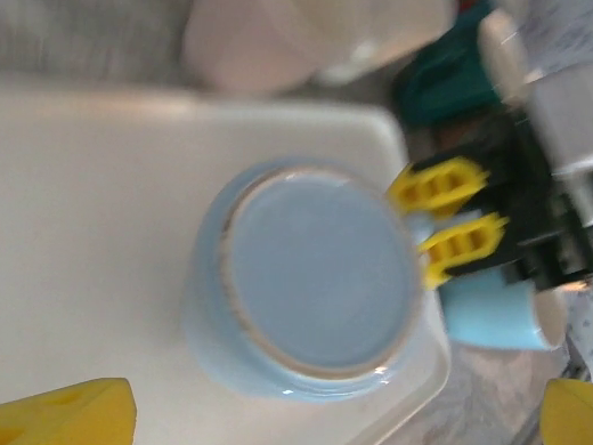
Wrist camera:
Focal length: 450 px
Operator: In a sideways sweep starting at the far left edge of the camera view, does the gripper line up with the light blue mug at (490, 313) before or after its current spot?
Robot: after
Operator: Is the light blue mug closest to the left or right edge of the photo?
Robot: right
